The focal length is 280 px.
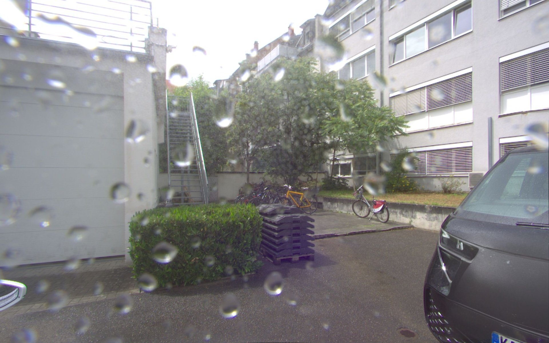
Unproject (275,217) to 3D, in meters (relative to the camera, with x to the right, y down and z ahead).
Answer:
(0.01, 0.74, 5.30)

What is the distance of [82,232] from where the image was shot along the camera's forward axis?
19.2 feet

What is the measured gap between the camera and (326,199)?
39.5 feet

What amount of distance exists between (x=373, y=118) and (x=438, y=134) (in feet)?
11.1

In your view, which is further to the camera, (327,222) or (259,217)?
(327,222)

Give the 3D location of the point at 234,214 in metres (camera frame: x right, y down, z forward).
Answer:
(-0.62, 0.57, 4.34)

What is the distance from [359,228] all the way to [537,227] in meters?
6.05

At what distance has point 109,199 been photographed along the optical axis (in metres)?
6.06

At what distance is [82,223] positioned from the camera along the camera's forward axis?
19.2ft

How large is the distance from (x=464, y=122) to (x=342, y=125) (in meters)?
5.54

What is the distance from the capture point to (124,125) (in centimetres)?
617

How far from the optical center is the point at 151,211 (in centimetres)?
501

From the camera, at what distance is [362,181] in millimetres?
17490

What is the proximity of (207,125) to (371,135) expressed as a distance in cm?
962

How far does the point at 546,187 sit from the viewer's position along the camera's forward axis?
332 centimetres

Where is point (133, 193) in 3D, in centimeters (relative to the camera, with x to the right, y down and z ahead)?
(-281, 33, 560)

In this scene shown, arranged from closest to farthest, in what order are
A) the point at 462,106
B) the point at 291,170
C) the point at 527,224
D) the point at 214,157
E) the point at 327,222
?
the point at 527,224 < the point at 327,222 < the point at 462,106 < the point at 291,170 < the point at 214,157

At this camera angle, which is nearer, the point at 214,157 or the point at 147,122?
the point at 147,122

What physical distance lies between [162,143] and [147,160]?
604 cm

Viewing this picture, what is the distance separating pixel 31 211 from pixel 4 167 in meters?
0.94

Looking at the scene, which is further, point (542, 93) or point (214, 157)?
point (214, 157)

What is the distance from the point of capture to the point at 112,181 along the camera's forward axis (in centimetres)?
606

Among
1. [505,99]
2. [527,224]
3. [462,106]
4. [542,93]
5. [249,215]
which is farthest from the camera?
[462,106]
